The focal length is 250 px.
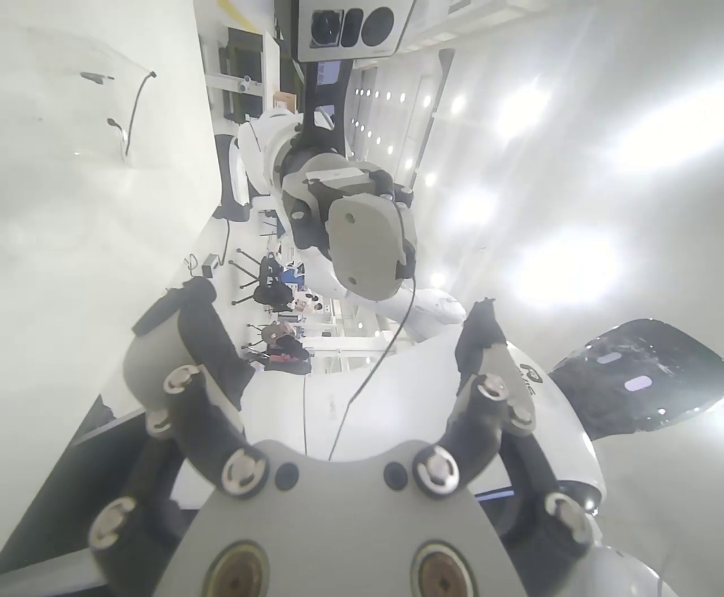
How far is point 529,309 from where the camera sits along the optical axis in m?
3.901

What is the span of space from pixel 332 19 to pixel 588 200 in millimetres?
4537

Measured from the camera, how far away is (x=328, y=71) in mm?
173

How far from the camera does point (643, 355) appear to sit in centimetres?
43.1

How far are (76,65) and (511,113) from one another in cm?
525.8

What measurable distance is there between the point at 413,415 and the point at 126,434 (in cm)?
53.8

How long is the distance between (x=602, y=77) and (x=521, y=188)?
4.460 feet

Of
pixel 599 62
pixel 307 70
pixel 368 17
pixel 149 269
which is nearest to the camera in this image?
pixel 368 17

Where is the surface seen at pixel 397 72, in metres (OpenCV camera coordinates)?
(1.074, -4.840, 5.442)

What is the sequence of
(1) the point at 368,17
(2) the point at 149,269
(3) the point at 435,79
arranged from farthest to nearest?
(3) the point at 435,79
(2) the point at 149,269
(1) the point at 368,17

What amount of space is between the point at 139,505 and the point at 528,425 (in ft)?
0.325

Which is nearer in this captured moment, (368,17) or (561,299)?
(368,17)

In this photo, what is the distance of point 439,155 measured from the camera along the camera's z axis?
505.2cm

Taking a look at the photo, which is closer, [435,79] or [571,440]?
[571,440]

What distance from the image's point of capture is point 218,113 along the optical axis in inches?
96.86

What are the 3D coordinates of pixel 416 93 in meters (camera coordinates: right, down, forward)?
(1.462, -4.332, 5.386)

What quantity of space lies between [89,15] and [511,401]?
459 millimetres

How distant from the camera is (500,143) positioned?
4043mm

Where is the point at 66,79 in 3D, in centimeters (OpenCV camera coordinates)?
(-24.9, -19.2, 22.3)

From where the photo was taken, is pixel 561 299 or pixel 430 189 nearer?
pixel 561 299

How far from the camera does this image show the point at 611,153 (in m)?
3.051

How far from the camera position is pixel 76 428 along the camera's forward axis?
246 mm

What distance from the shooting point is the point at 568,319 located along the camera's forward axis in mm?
3532
